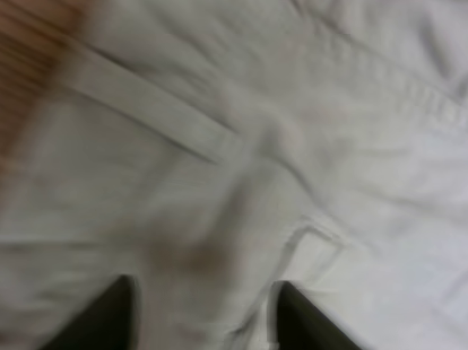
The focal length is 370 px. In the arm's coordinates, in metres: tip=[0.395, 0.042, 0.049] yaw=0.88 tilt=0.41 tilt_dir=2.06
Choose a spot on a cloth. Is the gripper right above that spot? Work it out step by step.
Cloth: pixel (300, 129)
Going straight down, the gripper lands at: (181, 236)
Error right in the image: about 0.049 m
Error up in the image: about 0.044 m
Image right, in the arm's axes = (cos(yaw), sin(yaw)) = (cos(0.88), sin(0.88)) = (0.637, 0.771)
Image up, in the arm's axes = (-sin(yaw), cos(yaw)) = (-0.771, 0.637)
Move = error right * image right + error up * image up = 0.049 * (0.637, 0.771) + 0.044 * (-0.771, 0.637) = (-0.003, 0.066) m
Goal = tip + move = (0.395, 0.042) + (-0.003, 0.066) = (0.392, 0.108) m
Distance to move = sqrt((-0.003)^2 + 0.066^2) = 0.066 m
Lined up (within 0.02 m)? 0.066 >= 0.02, so no
